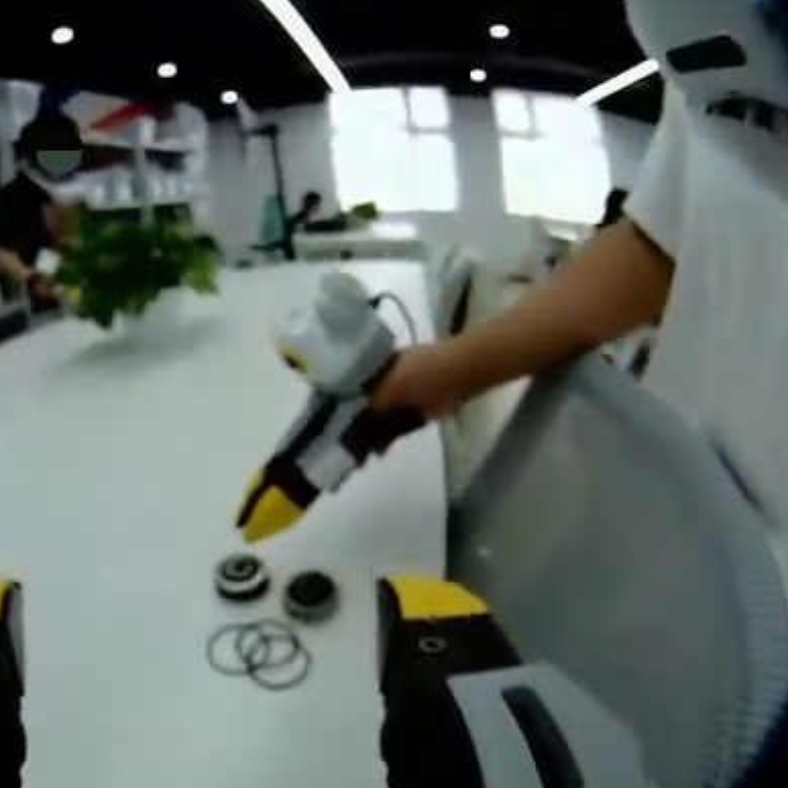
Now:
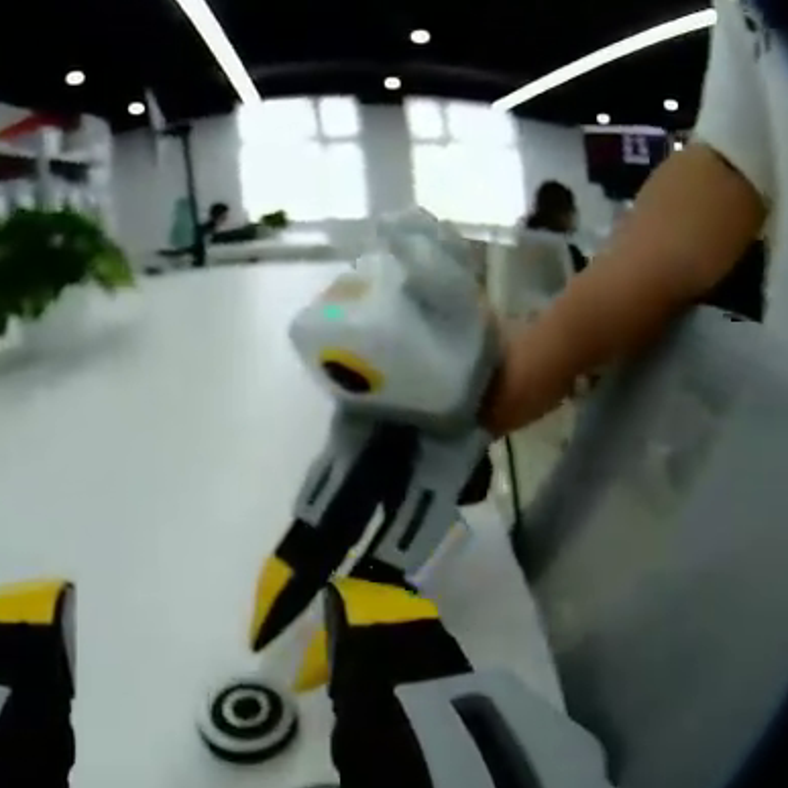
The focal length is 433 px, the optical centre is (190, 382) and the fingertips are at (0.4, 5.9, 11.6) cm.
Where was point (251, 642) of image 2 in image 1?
[237, 523]
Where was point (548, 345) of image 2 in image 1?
[443, 363]
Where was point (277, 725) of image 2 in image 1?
[254, 576]
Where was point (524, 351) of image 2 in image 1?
[411, 364]
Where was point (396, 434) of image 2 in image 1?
[330, 400]
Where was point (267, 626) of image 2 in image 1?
[244, 512]
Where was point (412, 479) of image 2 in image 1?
[326, 426]
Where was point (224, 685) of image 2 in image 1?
[229, 556]
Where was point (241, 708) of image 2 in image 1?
[236, 567]
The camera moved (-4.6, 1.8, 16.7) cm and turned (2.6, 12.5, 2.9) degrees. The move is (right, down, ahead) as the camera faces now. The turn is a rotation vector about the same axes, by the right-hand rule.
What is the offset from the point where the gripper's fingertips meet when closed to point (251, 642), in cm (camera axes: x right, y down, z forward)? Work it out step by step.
Same point in image 1: (237, 523)
Lens distortion: too large to triangulate
Depth ≈ 17.9 cm
Right of the camera ≈ 2.9 cm
Down from the camera ≈ 12.4 cm
Offset = (right, down, depth) - fingertips = (2.9, 12.4, 17.9) - (0.4, 5.9, 11.6) = (2.5, 6.5, 6.3) cm
If I closed now, would that point be between the fingertips? no
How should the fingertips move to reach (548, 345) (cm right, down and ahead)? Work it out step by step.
Same point in image 1: (443, 363)
Lens distortion: too large to triangulate
Depth ≈ 15.5 cm
Right of the camera ≈ 17.2 cm
Down from the camera ≈ -1.8 cm
Offset = (right, down, depth) - fingertips = (17.2, -1.8, 15.5) - (0.4, 5.9, 11.6) = (16.8, -7.7, 3.9) cm
If I closed now, would that point be between the fingertips? no
